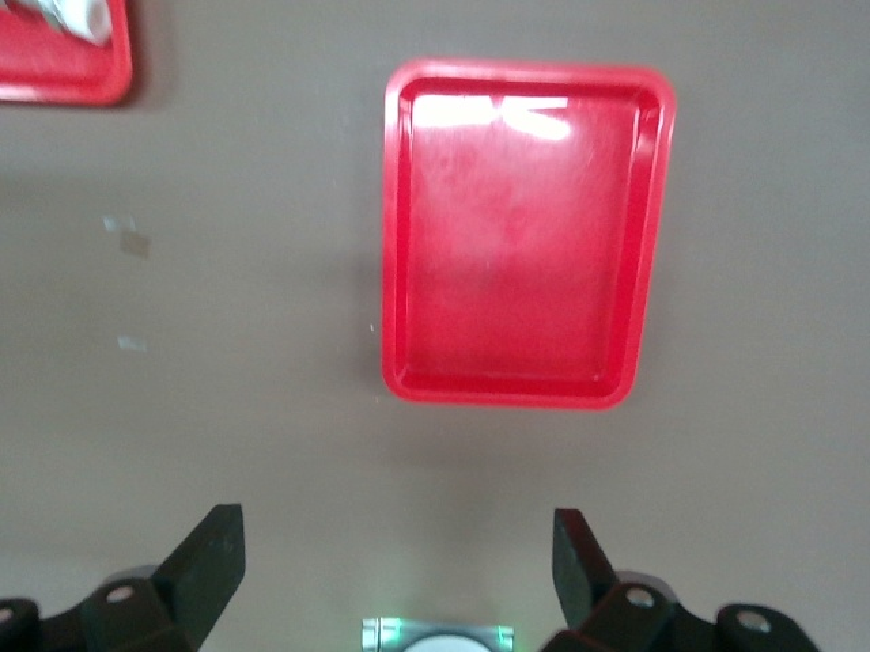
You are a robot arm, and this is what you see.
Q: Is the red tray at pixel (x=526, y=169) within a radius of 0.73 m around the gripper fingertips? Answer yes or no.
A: yes
